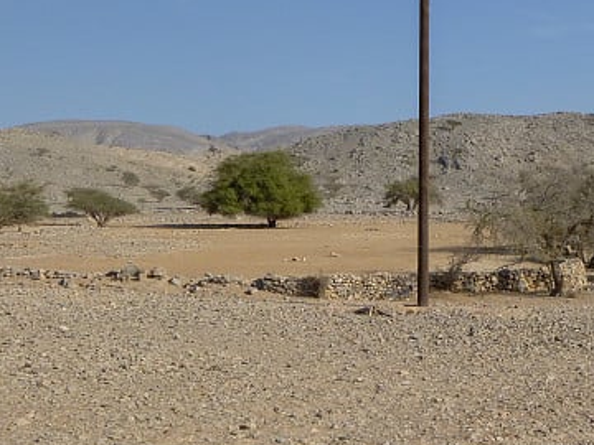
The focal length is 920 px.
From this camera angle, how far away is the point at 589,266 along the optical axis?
91.4 ft

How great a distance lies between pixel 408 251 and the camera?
3638 cm

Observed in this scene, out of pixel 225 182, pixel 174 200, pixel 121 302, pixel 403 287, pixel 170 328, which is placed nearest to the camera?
pixel 170 328

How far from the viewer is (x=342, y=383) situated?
35.5 feet

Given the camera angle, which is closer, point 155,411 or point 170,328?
point 155,411

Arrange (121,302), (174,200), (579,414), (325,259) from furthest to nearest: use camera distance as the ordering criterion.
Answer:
1. (174,200)
2. (325,259)
3. (121,302)
4. (579,414)

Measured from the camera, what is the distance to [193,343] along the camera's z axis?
13029 mm

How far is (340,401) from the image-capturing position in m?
9.96

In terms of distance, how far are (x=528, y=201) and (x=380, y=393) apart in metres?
15.0

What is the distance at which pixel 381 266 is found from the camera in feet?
98.7

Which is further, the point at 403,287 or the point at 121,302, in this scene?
the point at 403,287

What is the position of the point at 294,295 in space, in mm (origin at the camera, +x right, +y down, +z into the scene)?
(-28, 1695, 21499)

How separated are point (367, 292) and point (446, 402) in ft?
39.8

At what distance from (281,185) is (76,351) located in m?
42.6

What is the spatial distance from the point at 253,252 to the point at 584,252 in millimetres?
14226

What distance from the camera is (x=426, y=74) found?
1859 centimetres

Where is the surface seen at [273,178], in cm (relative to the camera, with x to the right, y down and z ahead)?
(-131, -254, 5475)

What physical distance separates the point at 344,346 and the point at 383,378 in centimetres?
206

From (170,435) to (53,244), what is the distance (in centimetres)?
3082

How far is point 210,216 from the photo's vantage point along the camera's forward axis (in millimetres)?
63053

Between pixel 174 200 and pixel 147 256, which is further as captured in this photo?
pixel 174 200

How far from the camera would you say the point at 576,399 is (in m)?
9.73

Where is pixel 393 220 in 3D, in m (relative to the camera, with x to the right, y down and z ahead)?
(6.35, -0.15, 60.39)
